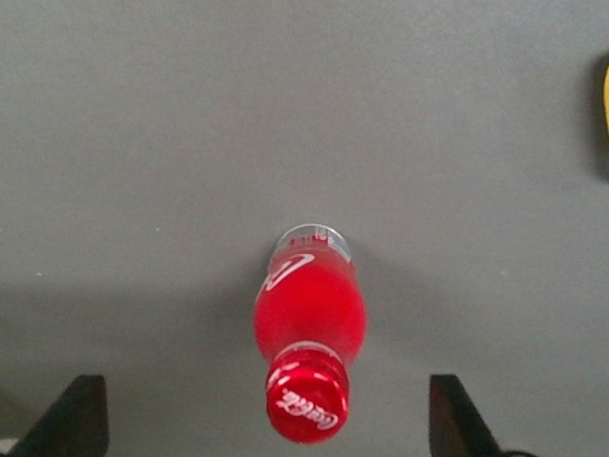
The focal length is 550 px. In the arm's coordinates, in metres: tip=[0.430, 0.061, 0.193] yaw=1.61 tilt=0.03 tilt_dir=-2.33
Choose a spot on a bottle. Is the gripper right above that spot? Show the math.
Bottle: pixel (310, 307)
Where the gripper would land: (277, 312)
Error right in the image: about 0.013 m
Error up in the image: about 0.000 m
Image right, in the arm's axes = (cos(yaw), sin(yaw)) = (cos(1.61), sin(1.61)) = (-0.039, 0.999)
Image up, in the arm's axes = (-sin(yaw), cos(yaw)) = (-0.999, -0.039)
Move = error right * image right + error up * image up = 0.013 * (-0.039, 0.999) + 0.000 * (-0.999, -0.039) = (-0.001, 0.013) m
Target = tip + move = (0.430, 0.061) + (-0.001, 0.013) = (0.429, 0.074) m
Distance to move = sqrt((-0.001)^2 + 0.013^2) = 0.013 m
Lined up (within 0.02 m)? 0.013 < 0.02, so yes
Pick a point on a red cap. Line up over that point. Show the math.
Red cap: pixel (307, 388)
Where the gripper would land: (277, 312)
Error right in the image: about 0.013 m
Error up in the image: about -0.010 m
Image right, in the arm's axes = (cos(yaw), sin(yaw)) = (cos(1.61), sin(1.61)) = (-0.039, 0.999)
Image up, in the arm's axes = (-sin(yaw), cos(yaw)) = (-0.999, -0.039)
Move = error right * image right + error up * image up = 0.013 * (-0.039, 0.999) + (-0.010) * (-0.999, -0.039) = (0.009, 0.013) m
Target = tip + move = (0.430, 0.061) + (0.009, 0.013) = (0.439, 0.074) m
Distance to move = sqrt(0.009^2 + 0.013^2) = 0.016 m
Lined up to begin with (within 0.02 m)? 0.016 < 0.02, so yes
